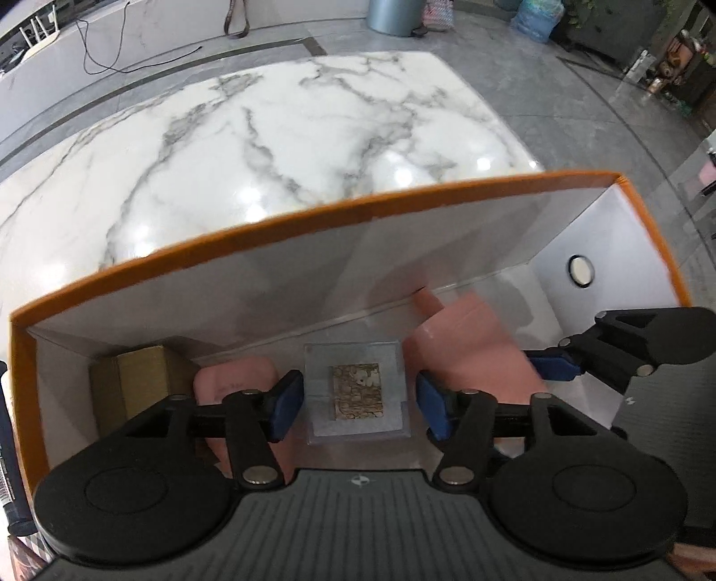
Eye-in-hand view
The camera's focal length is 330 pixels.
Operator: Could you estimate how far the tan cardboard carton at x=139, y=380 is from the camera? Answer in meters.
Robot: 0.119m
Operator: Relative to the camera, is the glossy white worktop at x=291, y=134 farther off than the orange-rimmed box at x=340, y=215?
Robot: yes
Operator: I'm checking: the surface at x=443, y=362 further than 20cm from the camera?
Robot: no
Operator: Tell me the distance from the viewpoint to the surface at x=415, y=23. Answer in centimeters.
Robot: 109.0cm
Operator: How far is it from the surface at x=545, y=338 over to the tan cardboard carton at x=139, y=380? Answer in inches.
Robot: 9.9in
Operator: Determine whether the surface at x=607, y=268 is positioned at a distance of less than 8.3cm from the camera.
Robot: no
